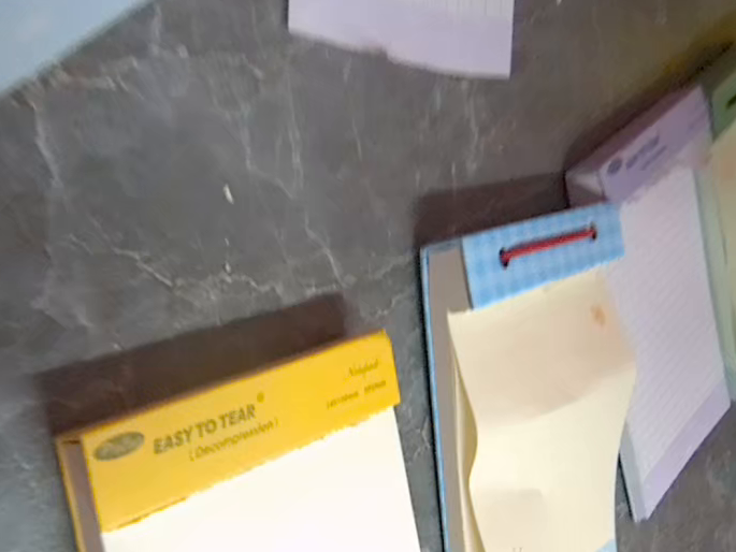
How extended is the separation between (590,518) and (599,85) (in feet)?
0.515

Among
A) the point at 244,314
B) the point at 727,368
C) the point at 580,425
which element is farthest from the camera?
the point at 727,368

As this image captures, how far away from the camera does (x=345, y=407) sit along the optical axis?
185mm

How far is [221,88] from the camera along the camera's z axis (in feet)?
0.588

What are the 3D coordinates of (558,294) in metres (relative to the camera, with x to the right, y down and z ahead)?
(0.061, 0.008, 0.262)

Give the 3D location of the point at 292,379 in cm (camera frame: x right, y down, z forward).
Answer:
(-1.9, 2.4, 17.3)

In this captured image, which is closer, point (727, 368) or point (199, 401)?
point (199, 401)

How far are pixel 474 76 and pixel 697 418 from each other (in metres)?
0.203

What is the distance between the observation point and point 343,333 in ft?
0.684

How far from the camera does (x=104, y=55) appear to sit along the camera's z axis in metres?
0.156

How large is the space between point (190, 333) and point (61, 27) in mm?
69

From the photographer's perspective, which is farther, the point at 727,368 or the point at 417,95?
the point at 727,368

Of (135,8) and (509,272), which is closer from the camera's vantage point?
(135,8)

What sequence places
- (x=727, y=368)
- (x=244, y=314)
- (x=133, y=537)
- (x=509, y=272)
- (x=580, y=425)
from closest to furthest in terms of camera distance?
(x=133, y=537), (x=244, y=314), (x=509, y=272), (x=580, y=425), (x=727, y=368)

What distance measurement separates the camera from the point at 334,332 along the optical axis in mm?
206

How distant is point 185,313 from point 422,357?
0.088 m

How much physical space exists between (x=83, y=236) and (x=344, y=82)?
90mm

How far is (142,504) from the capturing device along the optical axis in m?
0.141

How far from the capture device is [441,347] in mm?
220

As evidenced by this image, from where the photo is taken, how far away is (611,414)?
283mm

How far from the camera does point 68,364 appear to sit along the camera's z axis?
5.77 inches

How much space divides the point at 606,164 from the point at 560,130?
0.020 m

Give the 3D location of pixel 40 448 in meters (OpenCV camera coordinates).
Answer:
(-0.069, 0.034, 0.141)
